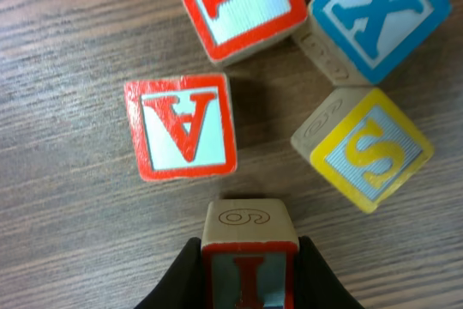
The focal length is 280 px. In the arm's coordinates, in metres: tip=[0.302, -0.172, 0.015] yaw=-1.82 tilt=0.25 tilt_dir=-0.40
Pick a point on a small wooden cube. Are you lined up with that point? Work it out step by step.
Small wooden cube: at (250, 240)
Where the gripper would land: (247, 253)
Offset right in the image ≈ 0.000 m
Offset up in the image ≈ 0.010 m
Image right, in the arm's axes = (cos(yaw), sin(yaw)) = (cos(-1.82), sin(-1.82)) = (-0.247, -0.969)
Image up, in the arm's axes = (-sin(yaw), cos(yaw)) = (0.969, -0.247)
Move = offset right × image right + offset up × image up = 0.000 × (-0.247, -0.969) + 0.010 × (0.969, -0.247) = (0.010, -0.002) m
Target = tip + move = (0.302, -0.172) + (0.010, -0.002) = (0.312, -0.174) m
Length of the move = √(0.010² + (-0.002)²) = 0.010 m
Lined up (within 0.02 m)? 0.010 < 0.02, so yes
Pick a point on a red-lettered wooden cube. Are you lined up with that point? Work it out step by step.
Red-lettered wooden cube: at (179, 112)
Where the gripper would land: (247, 253)
Offset right in the image ≈ -0.019 m
Offset up in the image ≈ 0.048 m
Image right, in the arm's axes = (cos(yaw), sin(yaw)) = (cos(-1.82), sin(-1.82)) = (-0.247, -0.969)
Image up, in the arm's axes = (-sin(yaw), cos(yaw)) = (0.969, -0.247)
Move = offset right × image right + offset up × image up = -0.019 × (-0.247, -0.969) + 0.048 × (0.969, -0.247) = (0.051, 0.007) m
Target = tip + move = (0.302, -0.172) + (0.051, 0.007) = (0.353, -0.165) m
Length of the move = √(0.051² + 0.007²) = 0.051 m
Lined up (within 0.02 m)? 0.051 ≥ 0.02, so no
